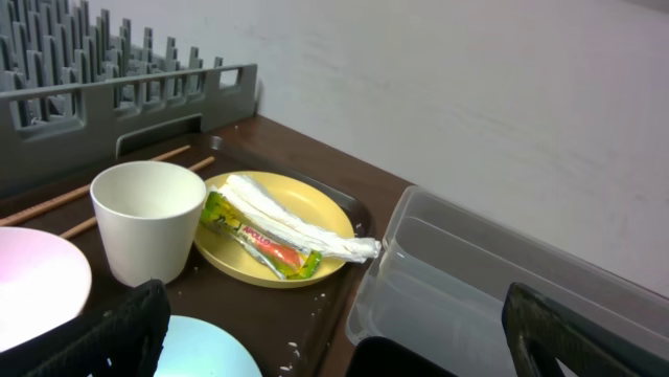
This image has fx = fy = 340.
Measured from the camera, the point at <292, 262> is 33.0cm away.
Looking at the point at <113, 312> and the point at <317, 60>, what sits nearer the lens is the point at <113, 312>.
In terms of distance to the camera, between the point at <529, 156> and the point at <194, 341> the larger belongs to the point at <529, 156>.
